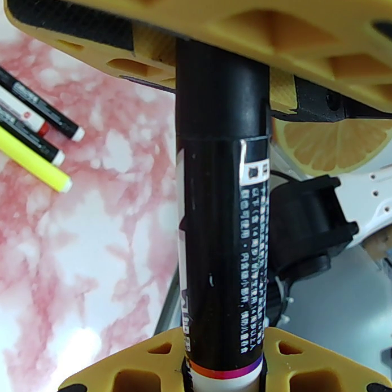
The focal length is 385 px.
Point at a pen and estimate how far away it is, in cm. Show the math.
Location: (223, 231)
Endpoints: (180, 241), (267, 241)
Size in pixels = 267 - 180 = 87 px
Physical size: about 1.4 cm
Distance = focal length * physical size / size in pixels = 385 * 1.4 / 87 = 6.2 cm
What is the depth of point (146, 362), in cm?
7.1
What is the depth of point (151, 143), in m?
0.428
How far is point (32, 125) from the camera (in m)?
0.296
